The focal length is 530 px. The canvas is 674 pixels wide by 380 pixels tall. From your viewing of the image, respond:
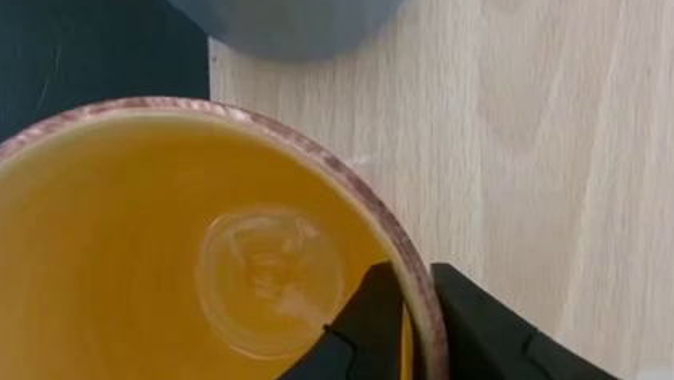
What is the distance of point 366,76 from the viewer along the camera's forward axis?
7.23 inches

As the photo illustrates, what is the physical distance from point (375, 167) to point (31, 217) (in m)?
0.109

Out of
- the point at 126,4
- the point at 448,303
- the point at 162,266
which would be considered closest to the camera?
the point at 448,303

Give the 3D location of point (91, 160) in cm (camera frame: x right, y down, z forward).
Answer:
(-4.5, -0.5, 9.8)

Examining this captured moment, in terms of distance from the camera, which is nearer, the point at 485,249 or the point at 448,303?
the point at 448,303

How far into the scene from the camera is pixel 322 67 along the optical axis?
18.5cm

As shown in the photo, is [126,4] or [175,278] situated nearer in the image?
[175,278]

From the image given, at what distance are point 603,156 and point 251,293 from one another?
128 millimetres

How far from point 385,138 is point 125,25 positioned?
0.131 meters

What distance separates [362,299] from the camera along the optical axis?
0.278 ft

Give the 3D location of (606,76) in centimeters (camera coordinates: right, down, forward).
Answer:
(9.5, -4.0, 17.9)

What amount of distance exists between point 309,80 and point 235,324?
0.087 m

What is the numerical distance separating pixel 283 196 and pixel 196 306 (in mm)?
42

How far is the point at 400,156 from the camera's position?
0.182 meters

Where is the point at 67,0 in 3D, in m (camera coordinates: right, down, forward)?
(-0.118, -0.083, 0.233)

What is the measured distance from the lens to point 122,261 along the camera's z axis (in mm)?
128

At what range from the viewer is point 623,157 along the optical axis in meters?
0.177

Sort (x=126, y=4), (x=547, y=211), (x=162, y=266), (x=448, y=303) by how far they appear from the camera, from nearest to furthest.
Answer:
(x=448, y=303), (x=162, y=266), (x=547, y=211), (x=126, y=4)

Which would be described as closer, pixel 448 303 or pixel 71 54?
pixel 448 303

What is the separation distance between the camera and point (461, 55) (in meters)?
0.182

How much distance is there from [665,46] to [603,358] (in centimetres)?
11.2

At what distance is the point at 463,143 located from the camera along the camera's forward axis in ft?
0.594

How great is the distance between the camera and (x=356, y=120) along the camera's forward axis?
18.3cm
